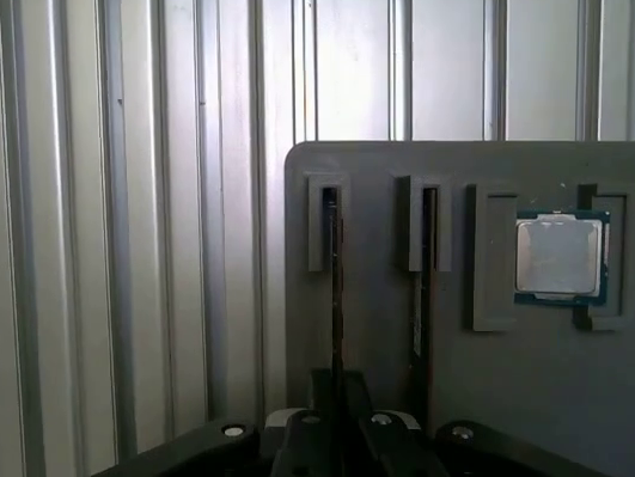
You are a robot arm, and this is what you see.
Input: Of point (341, 92) and point (171, 465), is the latter farther from the camera?
Output: Nope
Input: Looking at this photo, what's the depth of point (562, 392)? Round it.
Output: 0.20 metres
Input: what is distance of point (132, 286) to the camera
Round it.
Output: 0.20 metres
Input: How far away from the viewer does point (120, 387) sit? Round it.
Output: 0.20 metres
Input: Calculate the distance from point (562, 392) to point (173, 13). Round it.
Output: 0.22 metres
Input: Depth estimate for point (97, 104), please. Round it.
Output: 0.19 metres
Input: Tell me how far into the scene point (173, 13) sits, measured from the camera. Round it.
Output: 0.19 metres
